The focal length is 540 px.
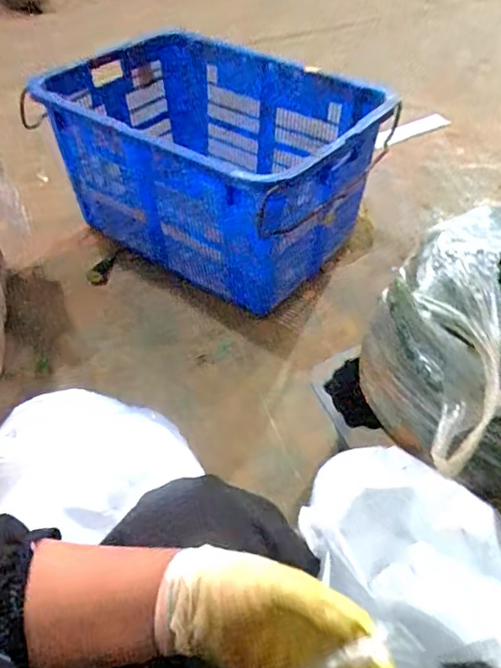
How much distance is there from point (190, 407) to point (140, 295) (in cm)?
27.1

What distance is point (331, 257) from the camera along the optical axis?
4.052ft

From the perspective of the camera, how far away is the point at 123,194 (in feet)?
4.00

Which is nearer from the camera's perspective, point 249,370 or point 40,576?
point 40,576

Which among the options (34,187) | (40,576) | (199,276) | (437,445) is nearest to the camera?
(40,576)

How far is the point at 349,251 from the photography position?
128.5 cm

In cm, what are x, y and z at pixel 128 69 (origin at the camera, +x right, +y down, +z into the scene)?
(-28.3, -61.3, 125.3)

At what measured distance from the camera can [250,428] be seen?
1.01m

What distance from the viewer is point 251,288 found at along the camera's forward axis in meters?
1.18

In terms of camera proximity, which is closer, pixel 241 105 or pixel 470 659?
pixel 470 659

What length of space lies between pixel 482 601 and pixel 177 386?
24.95 inches

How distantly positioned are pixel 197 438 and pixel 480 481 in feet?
1.61

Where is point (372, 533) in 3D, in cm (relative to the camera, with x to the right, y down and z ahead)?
(15.3, 25.1, 67.6)

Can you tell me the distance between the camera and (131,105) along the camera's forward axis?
4.595ft

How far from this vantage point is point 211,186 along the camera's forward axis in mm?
1012

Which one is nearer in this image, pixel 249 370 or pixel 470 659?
pixel 470 659

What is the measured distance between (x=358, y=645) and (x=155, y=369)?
781 millimetres

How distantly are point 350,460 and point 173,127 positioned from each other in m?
1.13

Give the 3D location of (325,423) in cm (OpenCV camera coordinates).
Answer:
(14.2, 16.9, 102.2)

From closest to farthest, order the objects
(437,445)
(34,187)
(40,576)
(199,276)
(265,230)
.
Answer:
1. (40,576)
2. (437,445)
3. (265,230)
4. (199,276)
5. (34,187)

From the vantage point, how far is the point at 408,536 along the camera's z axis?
0.67 metres

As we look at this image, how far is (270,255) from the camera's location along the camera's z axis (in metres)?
1.11

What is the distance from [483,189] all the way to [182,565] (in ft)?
4.74
